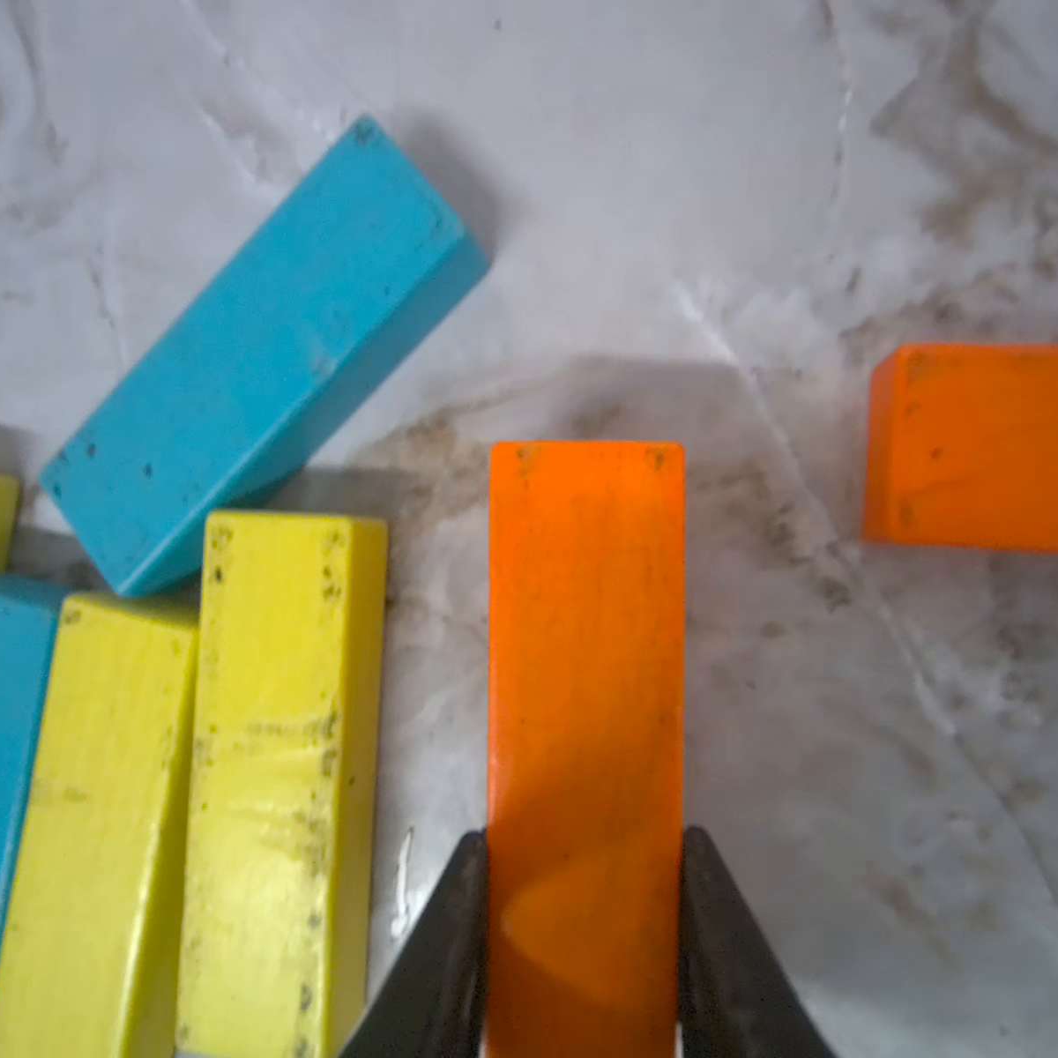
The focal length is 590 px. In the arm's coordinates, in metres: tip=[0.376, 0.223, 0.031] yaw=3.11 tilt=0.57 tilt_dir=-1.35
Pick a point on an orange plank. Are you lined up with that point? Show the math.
Orange plank: pixel (586, 641)
Going straight down, the gripper lands at: (589, 863)
Offset right in the picture ≈ 0.001 m
Offset up in the picture ≈ 0.034 m
Picture right, in the arm's axes = (cos(yaw), sin(yaw)) = (cos(3.11), sin(3.11)) = (-1.000, 0.032)
Picture up, in the arm's axes = (-sin(yaw), cos(yaw)) = (-0.032, -1.000)
Move = offset right * picture right + offset up * picture up = 0.001 * (-1.000, 0.032) + 0.034 * (-0.032, -1.000) = (-0.002, -0.034) m
Target = tip + move = (0.376, 0.223) + (-0.002, -0.034) = (0.374, 0.189) m
Distance to move = sqrt((-0.002)^2 + (-0.034)^2) = 0.034 m
Lined up (within 0.02 m)? 0.034 >= 0.02, so no
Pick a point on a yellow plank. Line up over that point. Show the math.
Yellow plank: pixel (291, 733)
Going straight down, the gripper lands at: (589, 863)
Offset right in the picture ≈ -0.054 m
Offset up in the picture ≈ 0.016 m
Picture right, in the arm's axes = (cos(yaw), sin(yaw)) = (cos(3.11), sin(3.11)) = (-1.000, 0.032)
Picture up, in the arm's axes = (-sin(yaw), cos(yaw)) = (-0.032, -1.000)
Move = offset right * picture right + offset up * picture up = -0.054 * (-1.000, 0.032) + 0.016 * (-0.032, -1.000) = (0.053, -0.018) m
Target = tip + move = (0.376, 0.223) + (0.053, -0.018) = (0.429, 0.205) m
Distance to move = sqrt(0.053^2 + (-0.018)^2) = 0.056 m
Lined up already (within 0.02 m)? 0.056 >= 0.02, so no
